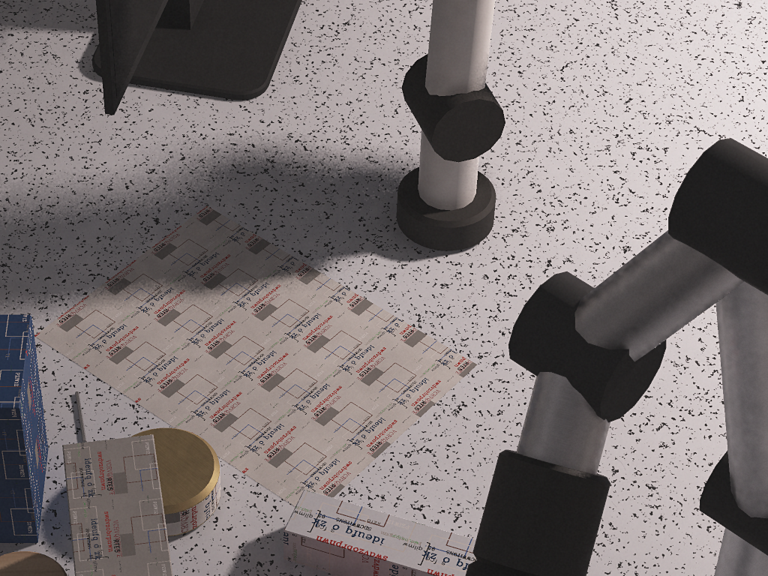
The scene depth at point (x=408, y=265) is 1.8 meters.
Point (x=487, y=565) lies at roughly 1.2 meters from the camera.
Seen from the camera, point (x=693, y=421) lies at a depth of 1.6 meters.
The camera's distance to point (x=173, y=524) comes out to 1.5 meters.
Seen from the camera, point (x=239, y=435) lies at a depth of 1.6 meters.
